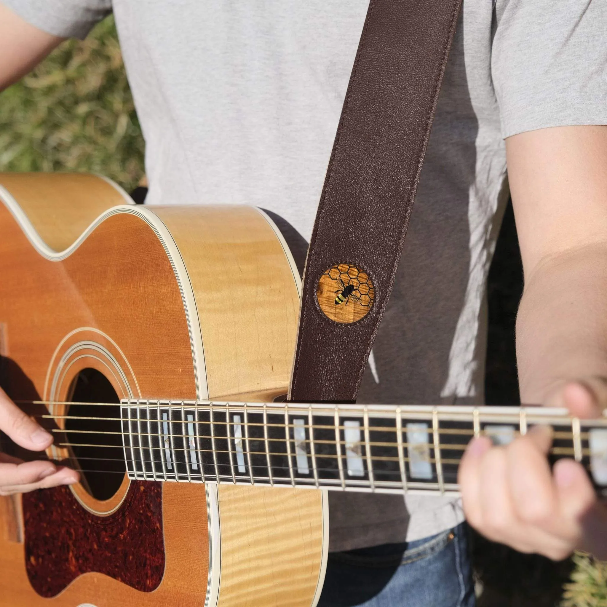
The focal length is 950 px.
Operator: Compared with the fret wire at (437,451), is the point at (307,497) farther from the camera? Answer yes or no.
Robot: yes
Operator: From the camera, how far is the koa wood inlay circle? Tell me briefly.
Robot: Maybe 0.687m.
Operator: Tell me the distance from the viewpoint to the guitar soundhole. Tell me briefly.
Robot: 0.811m from the camera.
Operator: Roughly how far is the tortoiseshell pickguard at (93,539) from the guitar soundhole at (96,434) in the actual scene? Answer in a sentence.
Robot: The distance is about 0.087m.
